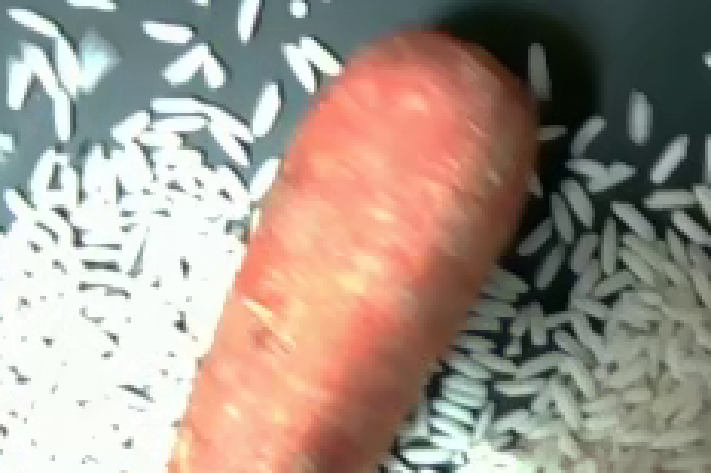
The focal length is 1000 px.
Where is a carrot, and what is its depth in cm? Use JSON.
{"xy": [395, 205], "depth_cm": 10.4}
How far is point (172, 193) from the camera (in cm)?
13.4
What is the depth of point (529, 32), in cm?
12.4
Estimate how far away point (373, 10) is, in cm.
12.6
